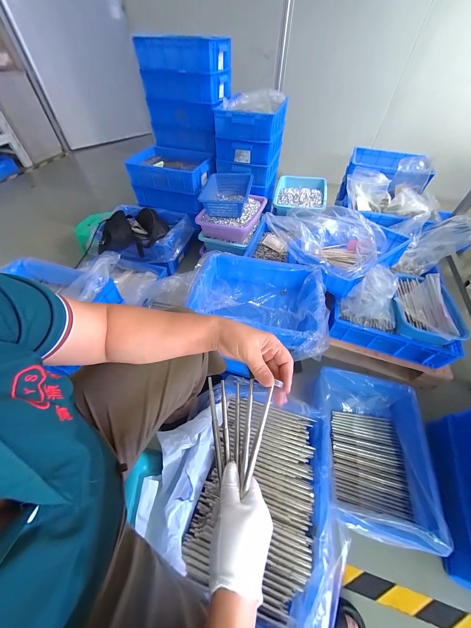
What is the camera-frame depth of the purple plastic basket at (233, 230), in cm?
118.6
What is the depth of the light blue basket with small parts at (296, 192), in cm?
130.7
